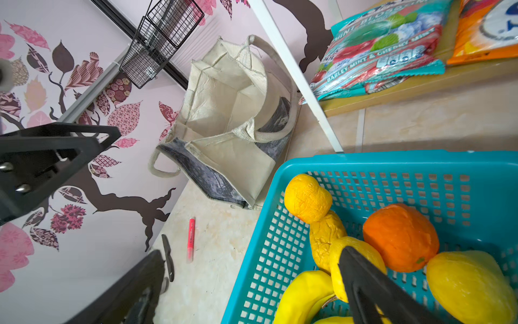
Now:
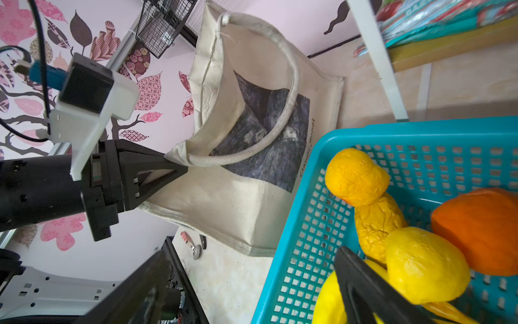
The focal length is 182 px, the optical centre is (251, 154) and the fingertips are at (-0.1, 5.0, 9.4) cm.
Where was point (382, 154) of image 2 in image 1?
[326, 179]
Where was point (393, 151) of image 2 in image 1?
[334, 176]
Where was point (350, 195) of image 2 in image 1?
[302, 212]
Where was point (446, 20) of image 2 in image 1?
[349, 87]
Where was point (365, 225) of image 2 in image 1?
[316, 239]
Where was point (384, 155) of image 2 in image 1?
[328, 180]
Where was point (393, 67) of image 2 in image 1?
[325, 114]
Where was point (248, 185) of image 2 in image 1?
[218, 206]
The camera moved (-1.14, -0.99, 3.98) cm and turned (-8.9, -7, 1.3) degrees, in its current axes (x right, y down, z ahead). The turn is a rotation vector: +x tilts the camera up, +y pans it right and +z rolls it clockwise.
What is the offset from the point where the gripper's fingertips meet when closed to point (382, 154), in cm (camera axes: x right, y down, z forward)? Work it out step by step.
Match in image 1: (326, 179)
Lens distortion: small
Corrected for the turn = (326, 179) rotated by (8.9, 7, -1.3) degrees = (353, 149)
Disparity in x = 353 - 382 = -29 px
Pixels from centre = 353 - 251 = 102 px
Depth = (focal length · move right - pixels from centre · move ahead) / disparity = (182 · (-1.14) - 102 · 3.98) / (-29) = (-207.48 - 405.96) / (-29) = -613.44 / (-29) = 21.2 cm
Right of the camera = (x - centre x) · depth / focal length = (382 - 251) · 21.2 / 182 = 15.3 cm
Down from the camera = (y - centre y) · depth / focal length = (154 - 154) · 21.2 / 182 = 0.0 cm
Offset = (right, down, depth) - fingertips = (15.3, 0.0, 21.2) - (-0.1, 5.0, 9.4) = (15.4, -5.0, 11.8) cm
Between the fingers? no
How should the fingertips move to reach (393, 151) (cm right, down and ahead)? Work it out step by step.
Match in image 1: (334, 176)
Lens distortion: small
Corrected for the turn = (334, 176) rotated by (8.9, 7, -1.3) degrees = (362, 146)
Disparity in x = 362 - 393 = -31 px
Pixels from centre = 362 - 251 = 111 px
Depth = (focal length · move right - pixels from centre · move ahead) / disparity = (182 · (-1.14) - 111 · 3.98) / (-31) = (-207.48 - 441.78) / (-31) = -649.26 / (-31) = 20.9 cm
Right of the camera = (x - centre x) · depth / focal length = (393 - 251) · 20.9 / 182 = 16.3 cm
Down from the camera = (y - centre y) · depth / focal length = (151 - 154) · 20.9 / 182 = -0.3 cm
Offset = (right, down, depth) - fingertips = (16.3, -0.3, 20.9) - (-0.1, 5.0, 9.4) = (16.4, -5.3, 11.5) cm
Between the fingers? no
